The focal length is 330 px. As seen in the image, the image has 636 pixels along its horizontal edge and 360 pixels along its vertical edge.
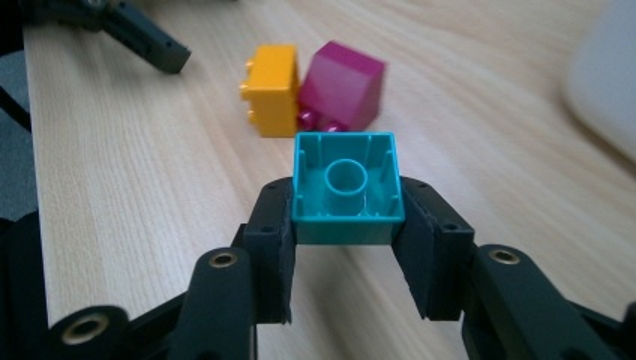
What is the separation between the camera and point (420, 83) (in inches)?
7.11

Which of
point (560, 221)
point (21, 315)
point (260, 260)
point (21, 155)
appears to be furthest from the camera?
point (21, 155)

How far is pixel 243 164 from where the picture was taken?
15.6 cm

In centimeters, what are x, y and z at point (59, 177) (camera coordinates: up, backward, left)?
(0.1, -15.7, 12.6)

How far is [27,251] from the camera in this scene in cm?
20.8

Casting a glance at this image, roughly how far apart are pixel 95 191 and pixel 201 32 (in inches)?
5.02

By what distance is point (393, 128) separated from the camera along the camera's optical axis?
6.46 inches

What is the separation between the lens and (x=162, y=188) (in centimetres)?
15.1

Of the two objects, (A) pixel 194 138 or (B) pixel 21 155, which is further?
(B) pixel 21 155

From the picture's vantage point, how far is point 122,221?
143 millimetres

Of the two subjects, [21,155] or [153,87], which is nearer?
[153,87]

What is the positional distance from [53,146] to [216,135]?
86mm

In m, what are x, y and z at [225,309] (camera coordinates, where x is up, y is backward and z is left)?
(-0.021, -0.052, 0.015)

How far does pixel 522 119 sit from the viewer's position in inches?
6.42

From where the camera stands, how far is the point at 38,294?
0.192 metres

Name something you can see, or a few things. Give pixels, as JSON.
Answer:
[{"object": "teal brick", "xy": [347, 188]}]

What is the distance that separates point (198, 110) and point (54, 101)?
3.49 inches

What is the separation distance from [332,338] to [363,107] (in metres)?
0.095
